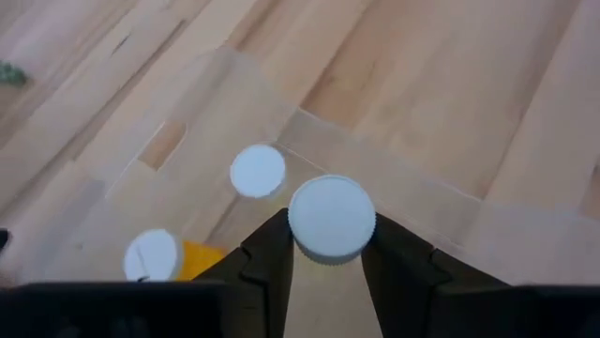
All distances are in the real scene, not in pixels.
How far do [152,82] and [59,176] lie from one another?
10.1 centimetres

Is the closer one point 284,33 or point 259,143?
point 259,143

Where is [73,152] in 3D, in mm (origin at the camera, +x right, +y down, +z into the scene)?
(-180, -16, 237)

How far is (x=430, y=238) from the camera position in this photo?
0.19 metres

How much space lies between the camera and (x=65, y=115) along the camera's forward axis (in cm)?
25.0

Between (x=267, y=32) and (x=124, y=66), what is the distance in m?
0.13

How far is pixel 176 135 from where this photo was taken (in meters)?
0.23

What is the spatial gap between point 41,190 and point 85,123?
2.36 inches

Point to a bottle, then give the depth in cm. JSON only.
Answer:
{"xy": [330, 218], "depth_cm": 8.8}

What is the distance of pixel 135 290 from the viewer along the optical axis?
0.04m

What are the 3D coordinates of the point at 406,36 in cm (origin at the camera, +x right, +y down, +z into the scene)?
(8.2, -10.7, 23.8)

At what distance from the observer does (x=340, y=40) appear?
9.57 inches

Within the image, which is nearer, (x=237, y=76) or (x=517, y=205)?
(x=517, y=205)

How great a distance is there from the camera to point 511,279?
17.4 centimetres

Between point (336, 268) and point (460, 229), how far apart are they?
3.18 inches

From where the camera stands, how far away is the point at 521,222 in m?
0.18

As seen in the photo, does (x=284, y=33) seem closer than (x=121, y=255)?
No

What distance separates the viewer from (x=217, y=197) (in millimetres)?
211
